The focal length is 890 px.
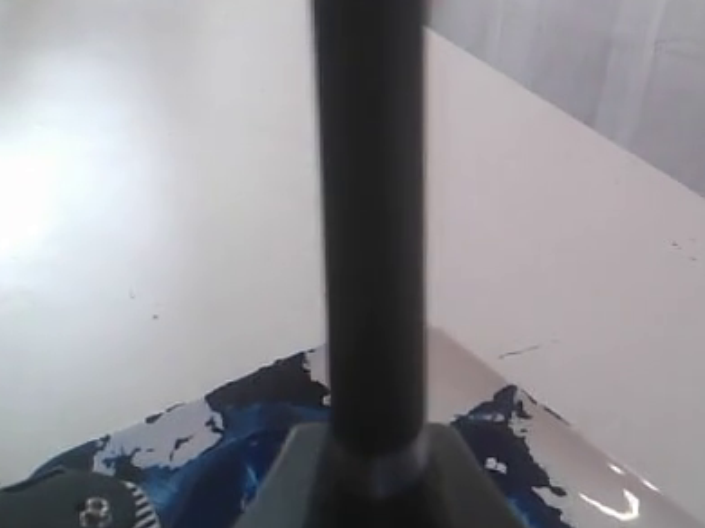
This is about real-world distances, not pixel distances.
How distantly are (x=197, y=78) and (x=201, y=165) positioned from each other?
19.2 cm

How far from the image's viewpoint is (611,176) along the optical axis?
0.755m

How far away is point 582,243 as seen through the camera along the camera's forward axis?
641mm

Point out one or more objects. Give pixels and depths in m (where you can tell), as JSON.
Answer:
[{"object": "brush", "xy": [366, 134]}, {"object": "paint-smeared white dish", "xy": [651, 523], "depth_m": 0.394}]

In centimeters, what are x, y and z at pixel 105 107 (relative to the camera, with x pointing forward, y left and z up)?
(75.8, 20.9, 13.3)

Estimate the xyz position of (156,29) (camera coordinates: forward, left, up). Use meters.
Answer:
(0.958, 0.210, 0.251)

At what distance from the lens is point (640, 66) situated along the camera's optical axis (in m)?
0.854

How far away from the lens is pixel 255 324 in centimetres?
50.9

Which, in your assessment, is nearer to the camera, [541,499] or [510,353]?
[541,499]

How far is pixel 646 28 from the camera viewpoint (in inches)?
33.19

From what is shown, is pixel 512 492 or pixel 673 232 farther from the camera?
pixel 673 232

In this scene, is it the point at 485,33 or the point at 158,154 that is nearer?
the point at 158,154

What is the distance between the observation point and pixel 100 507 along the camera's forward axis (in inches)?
8.35

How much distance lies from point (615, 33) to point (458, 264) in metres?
0.410

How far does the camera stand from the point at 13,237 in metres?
0.562

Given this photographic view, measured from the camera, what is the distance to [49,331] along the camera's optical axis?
0.483m

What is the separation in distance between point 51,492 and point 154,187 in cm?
45.0

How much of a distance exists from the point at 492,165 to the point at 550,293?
0.197 m
